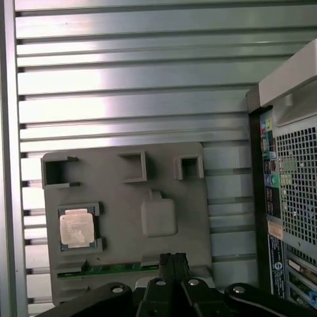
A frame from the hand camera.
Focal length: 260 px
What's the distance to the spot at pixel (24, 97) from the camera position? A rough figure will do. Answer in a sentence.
The depth is 364 millimetres.
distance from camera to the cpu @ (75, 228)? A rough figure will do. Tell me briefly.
Around 334 millimetres.
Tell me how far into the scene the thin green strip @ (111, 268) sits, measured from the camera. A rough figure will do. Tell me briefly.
Roughly 337 millimetres.
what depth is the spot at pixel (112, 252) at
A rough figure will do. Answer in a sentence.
Its depth is about 349 millimetres.
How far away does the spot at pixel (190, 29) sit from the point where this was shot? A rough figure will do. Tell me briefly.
Estimated at 371 millimetres.
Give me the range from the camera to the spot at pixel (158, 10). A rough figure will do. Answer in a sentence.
It's about 371 millimetres away.
